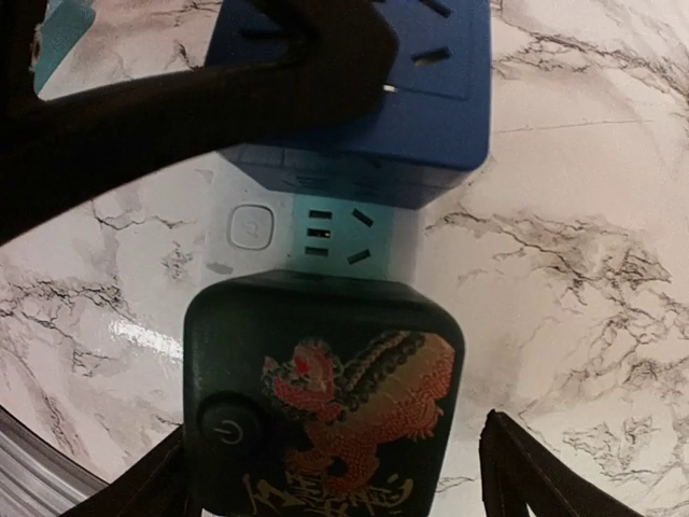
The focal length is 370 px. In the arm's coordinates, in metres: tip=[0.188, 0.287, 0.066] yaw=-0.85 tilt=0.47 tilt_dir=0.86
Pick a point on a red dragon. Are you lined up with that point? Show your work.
Red dragon: pixel (323, 399)
Spot straight below the gripper: (339, 443)
Error right in the picture: about -0.001 m
Error up in the picture: about 0.025 m
Picture right, in the arm's axes = (cos(yaw), sin(yaw)) = (cos(-0.85), sin(-0.85)) = (0.660, -0.751)
Picture up, in the arm's axes = (-sin(yaw), cos(yaw)) = (0.751, 0.660)
Move = error right * picture right + error up * picture up = -0.001 * (0.660, -0.751) + 0.025 * (0.751, 0.660) = (0.018, 0.017) m
Goal = tip + move = (0.188, 0.287) + (0.018, 0.017) = (0.206, 0.304) m
Length of the move = sqrt(0.018^2 + 0.017^2) = 0.025 m
Lined up (within 0.02 m)? 0.025 >= 0.02, so no
